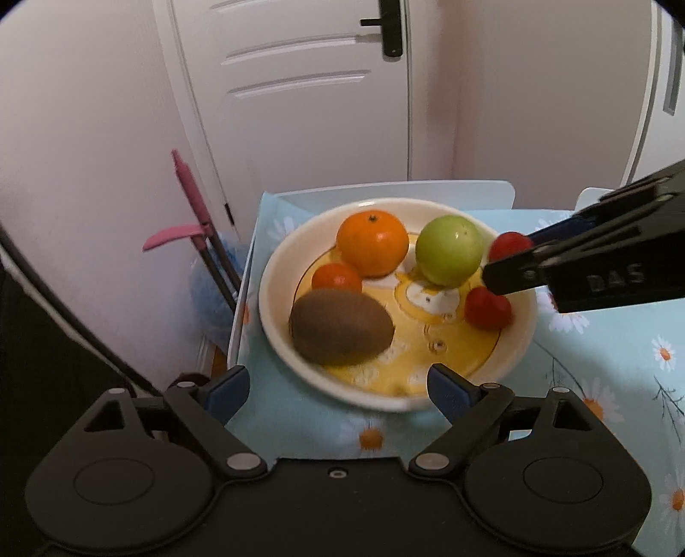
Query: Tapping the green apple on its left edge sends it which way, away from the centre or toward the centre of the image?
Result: Away from the centre.
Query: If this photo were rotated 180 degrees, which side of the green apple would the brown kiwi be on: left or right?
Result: Right.
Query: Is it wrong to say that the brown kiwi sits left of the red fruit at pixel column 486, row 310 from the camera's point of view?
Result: No.
